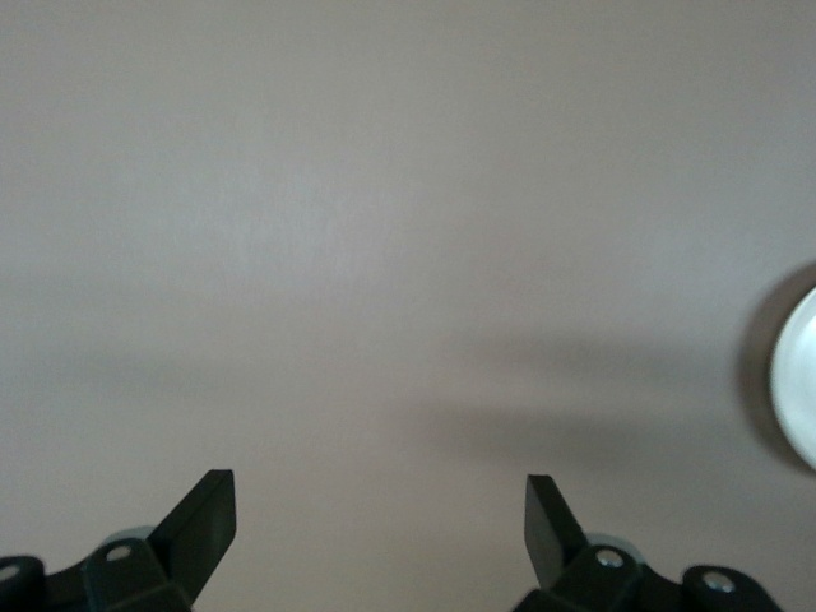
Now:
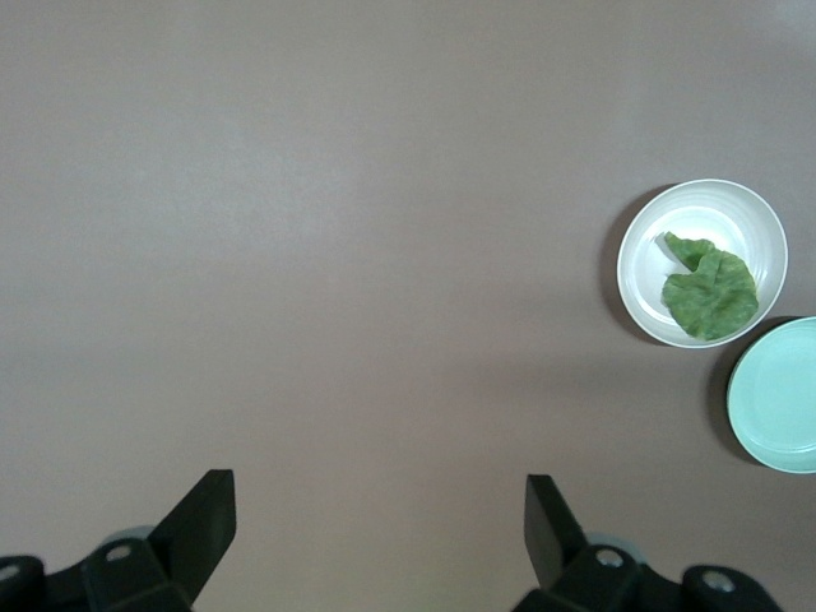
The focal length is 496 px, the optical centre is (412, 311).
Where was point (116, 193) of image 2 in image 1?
[93, 197]
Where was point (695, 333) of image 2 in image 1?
out of view
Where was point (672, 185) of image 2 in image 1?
out of view
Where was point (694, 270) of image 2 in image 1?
out of view
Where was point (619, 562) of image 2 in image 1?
on the gripper
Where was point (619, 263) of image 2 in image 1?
[774, 358]
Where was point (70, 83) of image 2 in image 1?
[52, 51]
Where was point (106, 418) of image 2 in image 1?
[38, 495]
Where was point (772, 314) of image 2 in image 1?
out of view
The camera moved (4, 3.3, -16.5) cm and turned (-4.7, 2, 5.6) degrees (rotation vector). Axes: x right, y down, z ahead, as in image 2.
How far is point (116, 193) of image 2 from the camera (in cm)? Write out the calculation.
Match in image 1: (93, 197)
Lens distortion: small
Corrected for the turn = (93, 197) rotated by (4.7, -2, -5.6) degrees = (49, 184)
Disparity in x = 49 - 116 = -67 px
Pixels from centre = 49 - 412 = -363 px
Depth = (focal length * move right - pixels from centre * move ahead) / disparity = (496 * 4 - (-363) * (-16.5)) / (-67) = (1984 - 5989.5) / (-67) = -4005.5 / (-67) = 59.8 cm
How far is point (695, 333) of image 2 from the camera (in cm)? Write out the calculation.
Match in image 1: out of view, so can't triangulate
Depth by eye ≈ 59.7 cm
